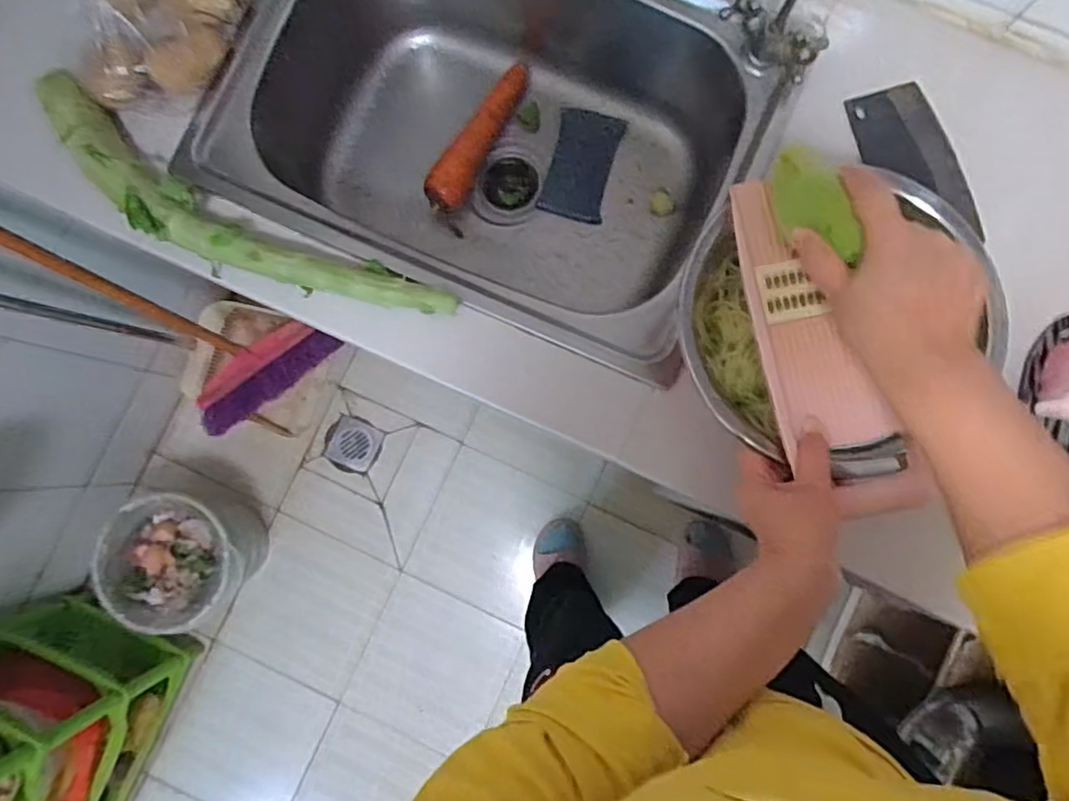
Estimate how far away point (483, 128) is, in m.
0.827
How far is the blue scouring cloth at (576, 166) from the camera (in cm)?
85.8
